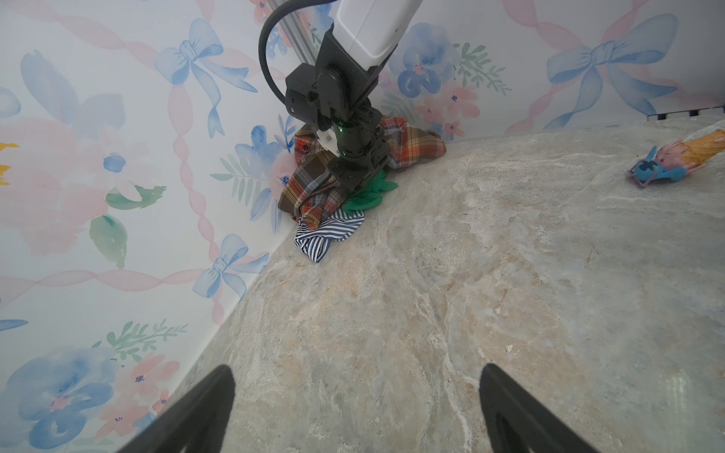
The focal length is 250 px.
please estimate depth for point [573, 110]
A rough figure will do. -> around 47 centimeters
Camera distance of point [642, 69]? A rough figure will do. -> around 39 centimeters
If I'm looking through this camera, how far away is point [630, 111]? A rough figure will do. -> around 43 centimeters
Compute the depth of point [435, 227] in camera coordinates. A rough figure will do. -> around 44 centimeters
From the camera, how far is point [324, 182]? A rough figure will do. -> around 56 centimeters
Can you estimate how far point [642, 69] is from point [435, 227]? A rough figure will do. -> around 38 centimeters
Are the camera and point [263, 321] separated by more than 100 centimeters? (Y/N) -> N
